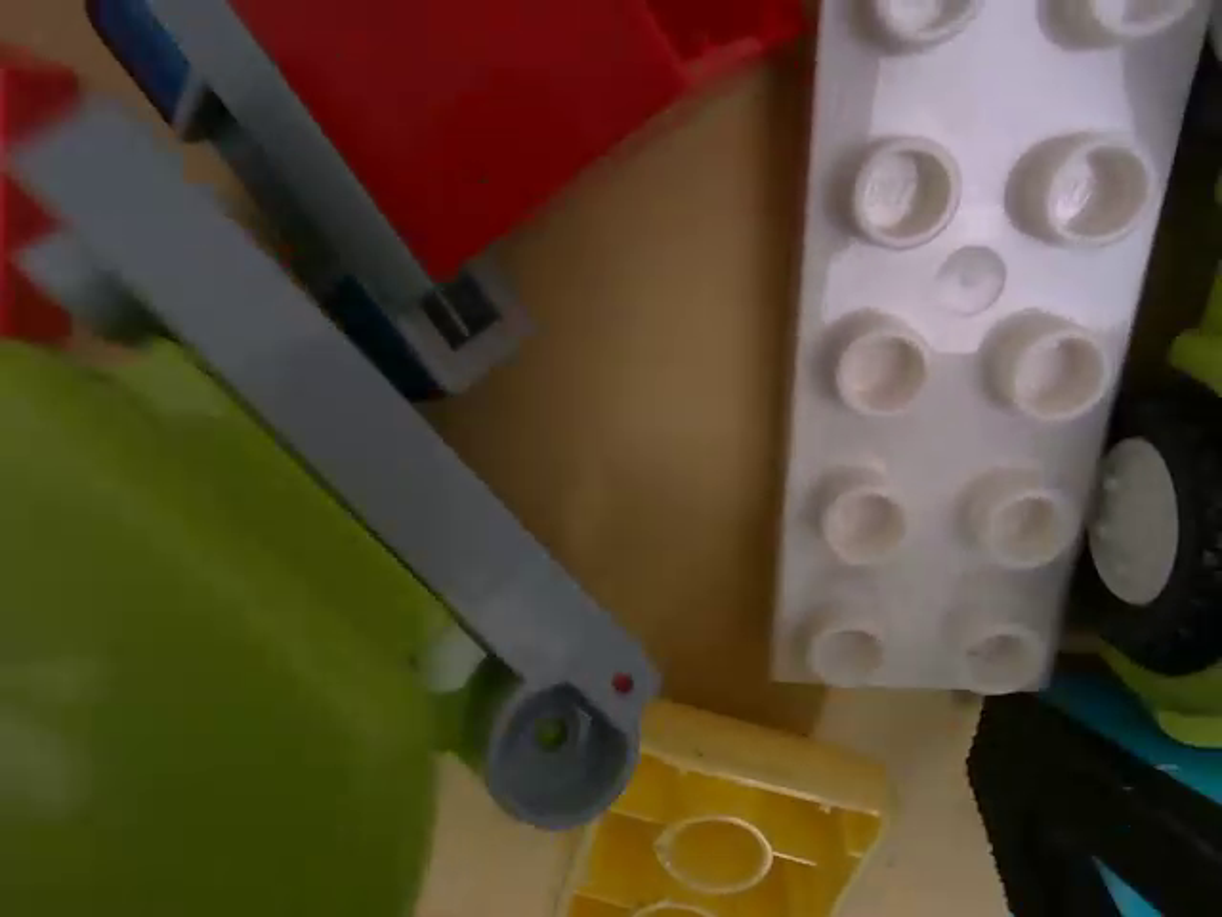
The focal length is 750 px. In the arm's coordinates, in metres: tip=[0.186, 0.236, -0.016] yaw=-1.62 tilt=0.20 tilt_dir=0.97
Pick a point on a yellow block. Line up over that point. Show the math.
Yellow block: pixel (734, 812)
Spot straight below the gripper: (631, 736)
Error right in the picture: about 0.014 m
Error up in the picture: about -0.005 m
Picture right, in the arm's axes = (cos(yaw), sin(yaw)) = (cos(-1.62), sin(-1.62)) = (-0.049, -0.999)
Picture up, in the arm's axes = (-sin(yaw), cos(yaw)) = (0.999, -0.049)
Move = error right * picture right + error up * picture up = 0.014 * (-0.049, -0.999) + (-0.005) * (0.999, -0.049) = (-0.006, -0.014) m
New position = tip + move = (0.186, 0.236) + (-0.006, -0.014) = (0.180, 0.222) m
Distance to move = sqrt((-0.006)^2 + (-0.014)^2) = 0.015 m
Already lined up (within 0.02 m)? 0.015 < 0.02, so yes
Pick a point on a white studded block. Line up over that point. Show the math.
White studded block: pixel (955, 363)
Spot straight below the gripper: (631, 736)
Error right in the picture: about 0.034 m
Error up in the picture: about 0.049 m
Picture right, in the arm's axes = (cos(yaw), sin(yaw)) = (cos(-1.62), sin(-1.62)) = (-0.049, -0.999)
Picture up, in the arm's axes = (-sin(yaw), cos(yaw)) = (0.999, -0.049)
Move = error right * picture right + error up * picture up = 0.034 * (-0.049, -0.999) + 0.049 * (0.999, -0.049) = (0.047, -0.036) m
New position = tip + move = (0.186, 0.236) + (0.047, -0.036) = (0.233, 0.200) m
Distance to move = sqrt(0.047^2 + (-0.036)^2) = 0.059 m
Already lined up (within 0.02 m)? 0.059 >= 0.02, so no
